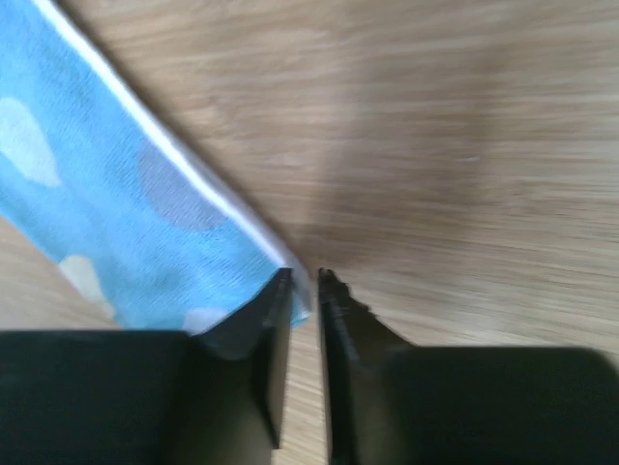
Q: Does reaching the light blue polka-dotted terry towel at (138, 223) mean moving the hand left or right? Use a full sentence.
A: Compared with the jaws, the light blue polka-dotted terry towel at (138, 223) is off to the left.
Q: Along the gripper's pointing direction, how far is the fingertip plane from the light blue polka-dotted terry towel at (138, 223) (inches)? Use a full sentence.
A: The along-axis distance from the fingertips to the light blue polka-dotted terry towel at (138, 223) works out to 1.5 inches.
